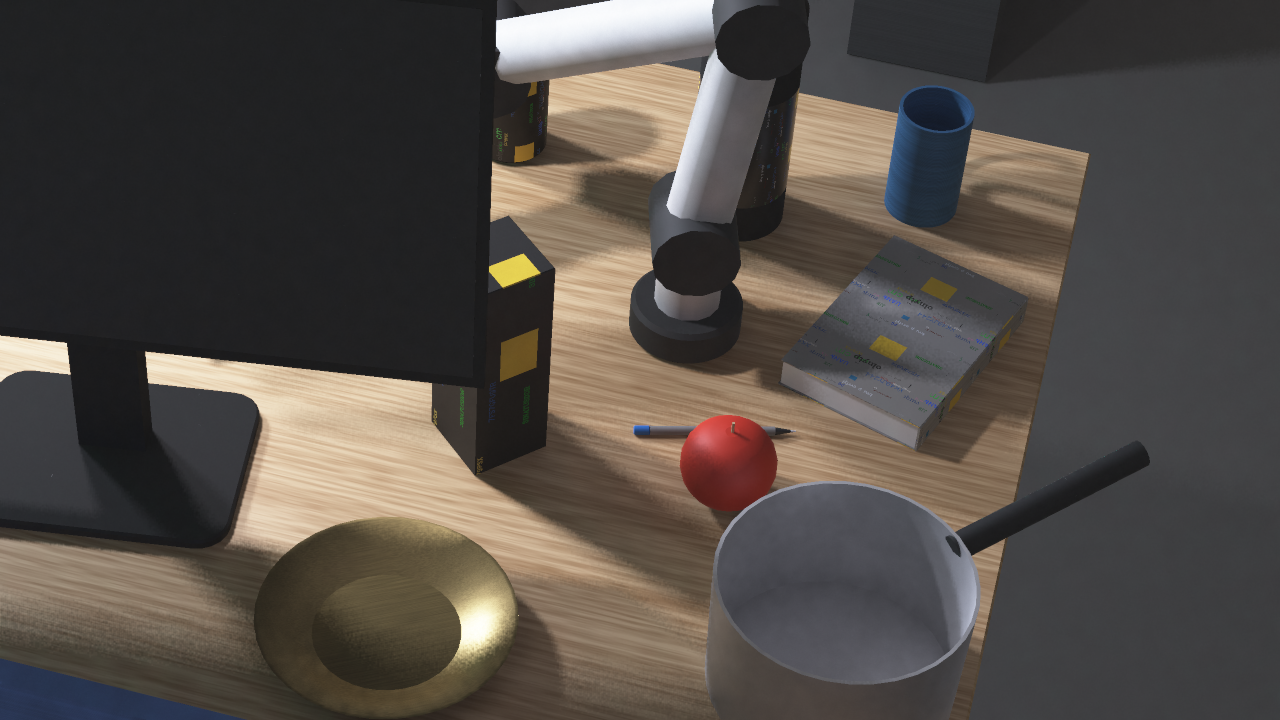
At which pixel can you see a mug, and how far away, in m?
(928, 156), 2.428 m

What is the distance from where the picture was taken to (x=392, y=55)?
1.89 m

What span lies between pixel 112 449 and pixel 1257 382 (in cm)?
193.3

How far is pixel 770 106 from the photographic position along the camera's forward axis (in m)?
2.35

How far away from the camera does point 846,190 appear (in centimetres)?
251.7

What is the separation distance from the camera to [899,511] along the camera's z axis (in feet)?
6.87

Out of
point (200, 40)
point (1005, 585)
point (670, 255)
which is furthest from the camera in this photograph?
point (1005, 585)

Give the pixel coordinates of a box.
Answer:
[511,360]

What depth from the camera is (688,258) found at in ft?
7.42

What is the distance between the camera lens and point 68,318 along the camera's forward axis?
210.2cm

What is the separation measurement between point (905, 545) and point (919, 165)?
45.7 cm

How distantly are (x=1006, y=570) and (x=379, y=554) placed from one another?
142.4 cm

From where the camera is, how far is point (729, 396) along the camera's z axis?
2315mm

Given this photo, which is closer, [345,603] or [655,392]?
[345,603]

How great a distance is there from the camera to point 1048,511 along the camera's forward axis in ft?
6.82

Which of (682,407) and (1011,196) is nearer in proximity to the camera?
(682,407)

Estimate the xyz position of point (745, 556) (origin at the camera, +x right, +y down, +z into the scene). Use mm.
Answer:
(82, 152, 2104)

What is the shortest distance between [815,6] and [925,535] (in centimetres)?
223.3

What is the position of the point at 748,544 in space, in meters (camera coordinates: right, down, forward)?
(0.084, 0.142, 2.097)
